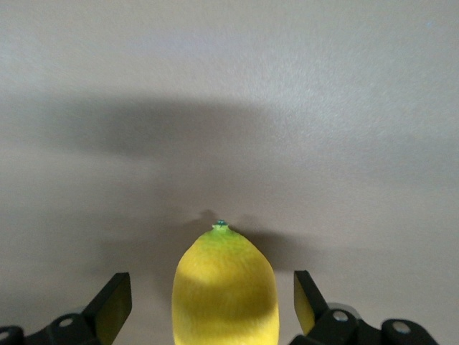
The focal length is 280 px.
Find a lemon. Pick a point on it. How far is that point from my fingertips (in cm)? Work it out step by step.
Where the fingertips would meet: pixel (212, 274), depth ≈ 16.4 cm
Lemon: pixel (225, 305), depth ≈ 12.6 cm
Ahead = object depth - fingertip depth = 12.6 - 16.4 = -3.8 cm
Right of the fingertips ≈ 0.8 cm
Down from the fingertips ≈ 0.0 cm
Straight-line distance = √(ahead² + right² + down²) = √((-3.8)² + 0.8² + 0.0²) = 3.9 cm
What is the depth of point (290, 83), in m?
0.158
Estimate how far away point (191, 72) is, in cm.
15.7
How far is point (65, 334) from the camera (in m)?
0.096
